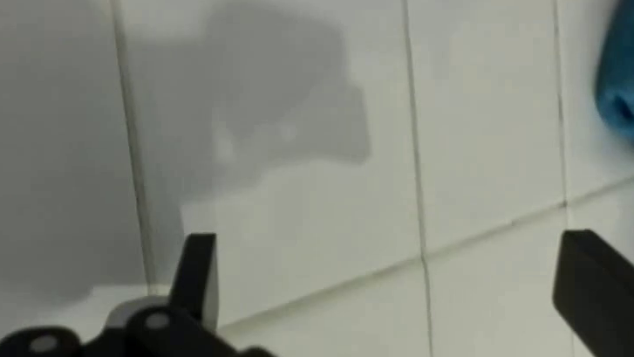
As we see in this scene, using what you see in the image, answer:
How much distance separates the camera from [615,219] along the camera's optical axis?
36.2 cm

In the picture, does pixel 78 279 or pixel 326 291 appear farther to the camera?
pixel 326 291

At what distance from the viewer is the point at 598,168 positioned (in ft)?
1.138

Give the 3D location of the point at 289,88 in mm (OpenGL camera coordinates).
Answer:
(-9, 28, -202)

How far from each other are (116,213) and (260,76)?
0.061 m

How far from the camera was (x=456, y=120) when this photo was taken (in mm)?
262

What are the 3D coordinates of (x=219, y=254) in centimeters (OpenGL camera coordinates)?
(-2.9, -2.2, -18.5)

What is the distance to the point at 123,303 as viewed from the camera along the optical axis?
0.163m

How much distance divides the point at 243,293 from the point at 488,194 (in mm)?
133

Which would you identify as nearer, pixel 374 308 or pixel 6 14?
pixel 6 14

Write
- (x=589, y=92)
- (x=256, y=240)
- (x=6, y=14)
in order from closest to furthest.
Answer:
1. (x=6, y=14)
2. (x=256, y=240)
3. (x=589, y=92)

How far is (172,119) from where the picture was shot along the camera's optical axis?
0.172 meters

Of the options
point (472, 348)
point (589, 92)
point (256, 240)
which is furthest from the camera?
point (589, 92)

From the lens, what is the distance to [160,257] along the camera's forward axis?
17.1 cm

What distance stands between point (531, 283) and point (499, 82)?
9.6 centimetres

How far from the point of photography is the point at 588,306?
15.0 centimetres

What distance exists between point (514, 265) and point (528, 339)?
0.125 feet

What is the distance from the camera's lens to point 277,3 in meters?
0.197

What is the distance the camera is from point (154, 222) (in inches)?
6.69

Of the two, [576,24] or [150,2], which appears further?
[576,24]

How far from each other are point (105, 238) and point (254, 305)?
0.177ft

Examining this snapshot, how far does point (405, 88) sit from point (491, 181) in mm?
67

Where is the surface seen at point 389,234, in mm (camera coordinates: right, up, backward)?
(26, -20, -236)
